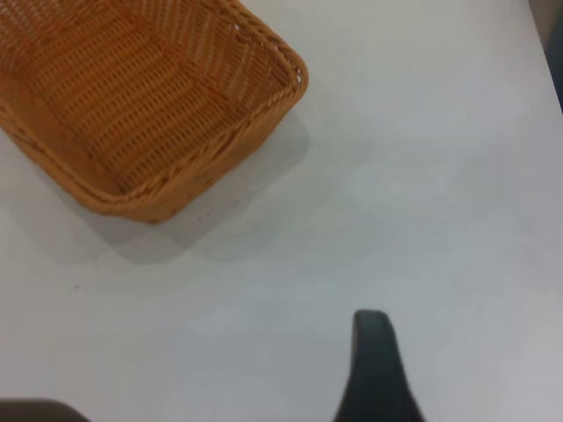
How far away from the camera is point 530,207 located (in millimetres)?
480

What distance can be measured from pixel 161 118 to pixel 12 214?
6.01 inches

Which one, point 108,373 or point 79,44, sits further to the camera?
point 79,44

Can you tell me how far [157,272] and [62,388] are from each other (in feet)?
0.359

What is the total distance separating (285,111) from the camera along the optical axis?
0.416 metres

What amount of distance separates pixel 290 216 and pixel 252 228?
0.036 metres

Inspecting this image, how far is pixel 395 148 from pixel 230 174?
156mm

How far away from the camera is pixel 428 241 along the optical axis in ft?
1.516

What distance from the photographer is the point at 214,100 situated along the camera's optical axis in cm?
50.6

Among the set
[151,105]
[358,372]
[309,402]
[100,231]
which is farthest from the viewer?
[151,105]

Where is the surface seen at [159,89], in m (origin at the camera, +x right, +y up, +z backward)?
(-0.111, 0.120, -0.510)

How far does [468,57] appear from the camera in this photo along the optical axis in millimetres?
551

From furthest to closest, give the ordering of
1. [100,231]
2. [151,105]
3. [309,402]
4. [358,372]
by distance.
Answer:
[151,105] > [100,231] > [309,402] > [358,372]

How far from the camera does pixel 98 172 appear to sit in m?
0.459

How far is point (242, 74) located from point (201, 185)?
0.360 ft

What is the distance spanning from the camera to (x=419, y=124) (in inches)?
20.24

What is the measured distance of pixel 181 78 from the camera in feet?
1.692

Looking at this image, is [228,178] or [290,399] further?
[228,178]

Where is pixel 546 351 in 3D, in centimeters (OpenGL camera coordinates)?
(21.3, -10.8, -42.6)

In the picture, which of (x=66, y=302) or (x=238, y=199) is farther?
(x=238, y=199)

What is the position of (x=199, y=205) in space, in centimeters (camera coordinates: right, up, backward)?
(-6.8, 0.9, -46.9)

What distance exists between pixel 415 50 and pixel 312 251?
0.820ft

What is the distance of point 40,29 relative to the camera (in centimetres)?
49.5
